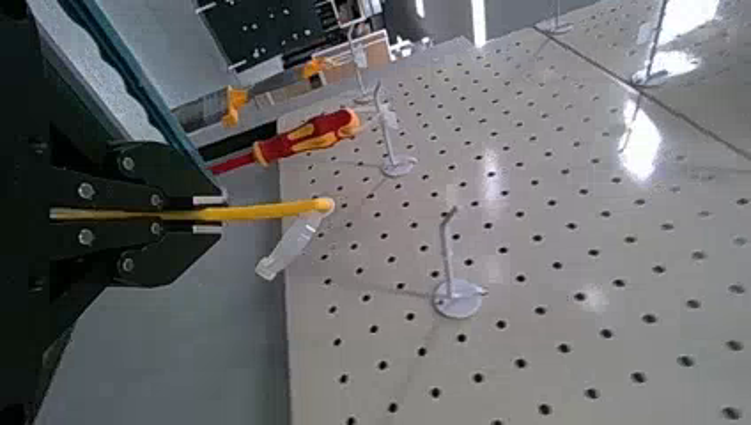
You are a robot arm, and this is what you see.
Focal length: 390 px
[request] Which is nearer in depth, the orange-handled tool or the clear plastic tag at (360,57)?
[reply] orange-handled tool
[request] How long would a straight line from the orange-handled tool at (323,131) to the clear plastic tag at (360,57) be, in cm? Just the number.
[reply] 19.9
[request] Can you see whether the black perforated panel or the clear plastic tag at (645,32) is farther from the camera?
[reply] black perforated panel
